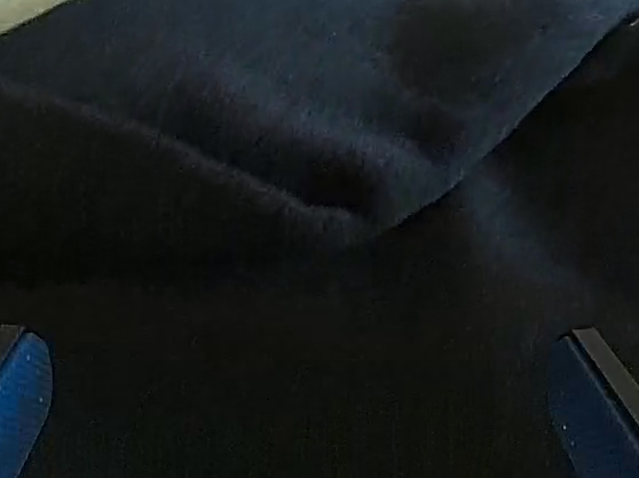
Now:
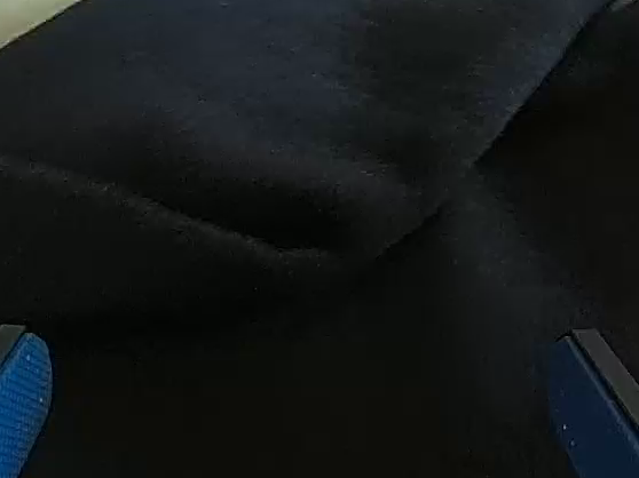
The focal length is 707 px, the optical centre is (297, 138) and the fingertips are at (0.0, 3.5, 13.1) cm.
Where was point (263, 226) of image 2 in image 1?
[295, 182]
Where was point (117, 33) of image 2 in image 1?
[166, 1]
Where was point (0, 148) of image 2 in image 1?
[51, 91]
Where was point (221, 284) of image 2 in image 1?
[251, 231]
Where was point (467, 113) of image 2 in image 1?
[491, 102]
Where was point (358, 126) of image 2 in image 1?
[388, 105]
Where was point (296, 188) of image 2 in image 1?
[327, 152]
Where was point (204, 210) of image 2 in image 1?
[241, 162]
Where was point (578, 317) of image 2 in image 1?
[577, 302]
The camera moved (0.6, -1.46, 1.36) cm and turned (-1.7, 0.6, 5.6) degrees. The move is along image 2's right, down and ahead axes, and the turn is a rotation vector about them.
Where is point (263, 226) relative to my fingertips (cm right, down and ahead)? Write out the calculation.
In image 1: (295, 182)
Lens distortion: small
Without the rotation = (295, 182) rotated by (1.7, -0.6, -5.6) degrees = (291, 161)
Disparity in y = 161 - 226 = -65 px
Pixels from centre = 161 - 138 = 23 px
Depth = (focal length × move down - pixels from centre × move ahead) / disparity = (707 × (-1.46) - 23 × 1.36) / (-65) = (-1032.22 - 31.28) / (-65) = -1063.5 / (-65) = 16.4 cm
Right of the camera = (x - centre x) × depth / focal length = (263 - 297) × 16.4 / 707 = -0.8 cm
Down from the camera = (y - centre y) × depth / focal length = (226 - 138) × 16.4 / 707 = 2.0 cm
From the fingertips = (right, down, depth) - fingertips = (-0.8, 2.0, 16.4) - (0.0, 3.5, 13.1) = (-0.8, -1.5, 3.3) cm
Between the fingers? no
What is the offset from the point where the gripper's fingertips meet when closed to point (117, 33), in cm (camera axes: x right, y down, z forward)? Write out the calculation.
In image 1: (166, 1)
Lens distortion: small
Without the rotation = (166, 1) rotated by (1.7, -0.6, -5.6) degrees = (144, -7)
Disparity in y = -7 - 33 = -40 px
Pixels from centre = -7 - 138 = -145 px
Depth = (focal length × move down - pixels from centre × move ahead) / disparity = (707 × (-1.46) - (-145) × 1.36) / (-40) = (-1032.22 - (-197.2)) / (-40) = -835.02 / (-40) = 20.9 cm
Right of the camera ≈ -5.5 cm
Down from the camera ≈ -3.2 cm
From the fingertips = (right, down, depth) - fingertips = (-5.5, -3.2, 20.9) - (0.0, 3.5, 13.1) = (-5.5, -6.7, 7.8) cm
Between the fingers? no
